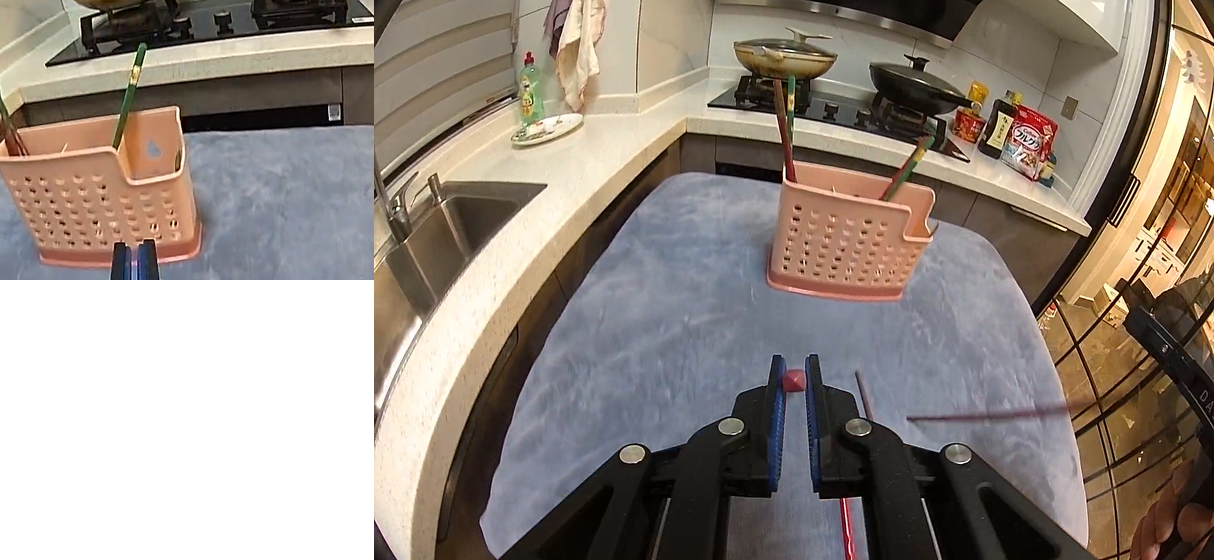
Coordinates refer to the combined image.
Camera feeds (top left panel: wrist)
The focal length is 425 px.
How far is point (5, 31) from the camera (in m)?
1.098
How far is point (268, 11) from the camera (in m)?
0.910
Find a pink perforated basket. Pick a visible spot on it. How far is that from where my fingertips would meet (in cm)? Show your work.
Where the fingertips would meet: pixel (140, 268), depth ≈ 12.9 cm
Pink perforated basket: pixel (91, 210), depth ≈ 41.5 cm
Ahead = object depth - fingertip depth = 41.5 - 12.9 = 28.6 cm
Right of the fingertips ≈ -4.5 cm
Down from the fingertips ≈ 2.2 cm
Distance = √(ahead² + right² + down²) = √(28.6² + (-4.5)² + 2.2²) = 29.0 cm
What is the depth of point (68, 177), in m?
0.392
